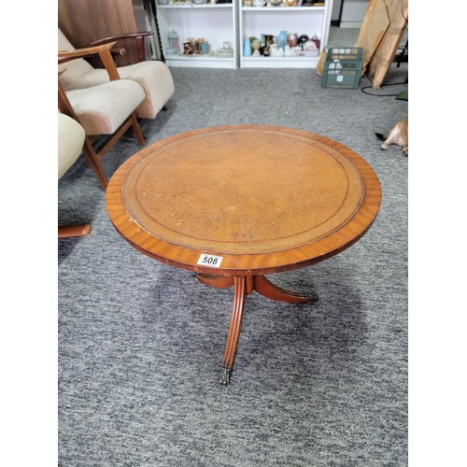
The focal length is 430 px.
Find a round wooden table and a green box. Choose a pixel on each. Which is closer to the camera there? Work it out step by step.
Round wooden table: pixel (244, 207), depth ≈ 122.7 cm
Green box: pixel (343, 67), depth ≈ 281.5 cm
Depths: 122.7 < 281.5
Closer: round wooden table
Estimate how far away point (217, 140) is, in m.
1.486
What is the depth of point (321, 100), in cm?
272.1
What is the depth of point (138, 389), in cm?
136.3
